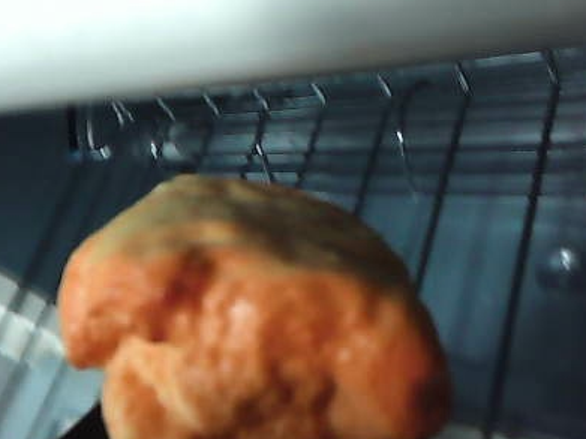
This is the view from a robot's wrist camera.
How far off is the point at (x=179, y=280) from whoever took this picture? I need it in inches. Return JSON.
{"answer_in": 3.0}

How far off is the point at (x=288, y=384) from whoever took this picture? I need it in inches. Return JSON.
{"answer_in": 2.9}

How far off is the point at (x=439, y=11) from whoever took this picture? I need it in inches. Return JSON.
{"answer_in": 2.8}

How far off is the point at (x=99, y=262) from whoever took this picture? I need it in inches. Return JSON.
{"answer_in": 3.2}

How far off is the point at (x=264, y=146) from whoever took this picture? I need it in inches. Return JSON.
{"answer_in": 11.4}

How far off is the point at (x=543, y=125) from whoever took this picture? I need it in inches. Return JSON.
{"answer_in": 9.5}

